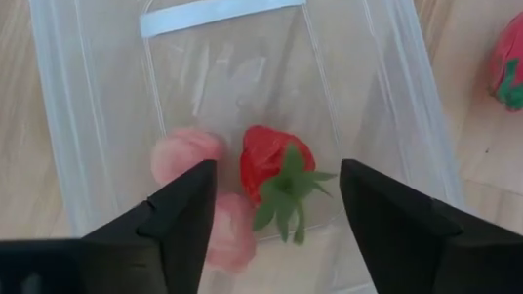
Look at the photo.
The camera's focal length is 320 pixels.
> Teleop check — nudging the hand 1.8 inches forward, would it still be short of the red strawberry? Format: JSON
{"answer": false}
